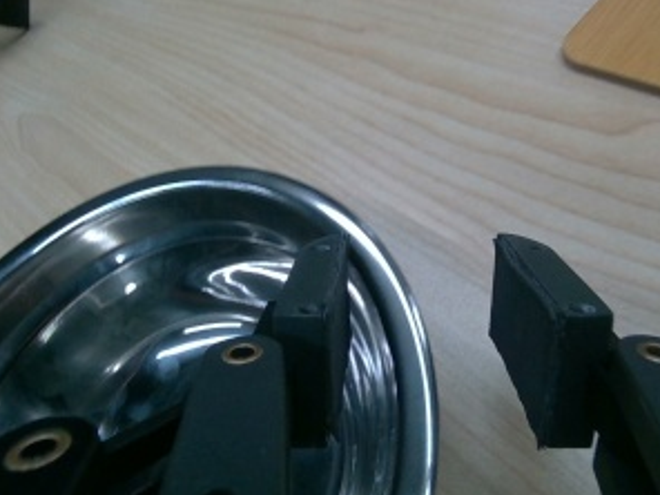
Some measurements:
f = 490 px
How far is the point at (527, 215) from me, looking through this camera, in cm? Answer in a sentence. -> The camera sees the point at (527, 215) at a depth of 15 cm.
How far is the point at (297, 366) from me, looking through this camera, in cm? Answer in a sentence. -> The camera sees the point at (297, 366) at a depth of 7 cm.
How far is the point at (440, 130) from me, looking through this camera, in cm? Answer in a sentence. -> The camera sees the point at (440, 130) at a depth of 18 cm.
